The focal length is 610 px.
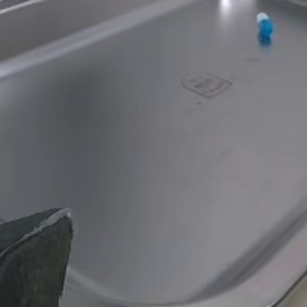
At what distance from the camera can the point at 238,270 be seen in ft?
0.620

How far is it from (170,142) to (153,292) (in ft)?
0.273

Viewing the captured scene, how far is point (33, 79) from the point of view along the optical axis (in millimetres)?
299

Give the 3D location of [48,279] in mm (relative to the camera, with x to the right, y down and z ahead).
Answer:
(-15, 19, 93)

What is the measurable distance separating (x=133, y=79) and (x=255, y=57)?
0.069 meters

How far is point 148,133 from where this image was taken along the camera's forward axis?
0.260 m

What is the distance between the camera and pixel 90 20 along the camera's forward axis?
0.340m

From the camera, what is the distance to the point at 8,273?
0.249ft

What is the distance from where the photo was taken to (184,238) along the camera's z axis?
20.5 centimetres

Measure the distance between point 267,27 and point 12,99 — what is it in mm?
148

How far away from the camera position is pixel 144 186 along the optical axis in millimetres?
230

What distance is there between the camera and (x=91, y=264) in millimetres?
196

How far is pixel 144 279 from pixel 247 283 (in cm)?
4.2

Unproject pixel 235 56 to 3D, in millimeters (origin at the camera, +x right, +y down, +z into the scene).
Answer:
(44, -51, 321)

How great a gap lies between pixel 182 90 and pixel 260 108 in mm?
39

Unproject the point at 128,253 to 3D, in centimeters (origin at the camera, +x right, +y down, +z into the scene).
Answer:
(-0.7, 3.3, 20.0)

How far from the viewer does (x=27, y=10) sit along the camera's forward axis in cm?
31.4
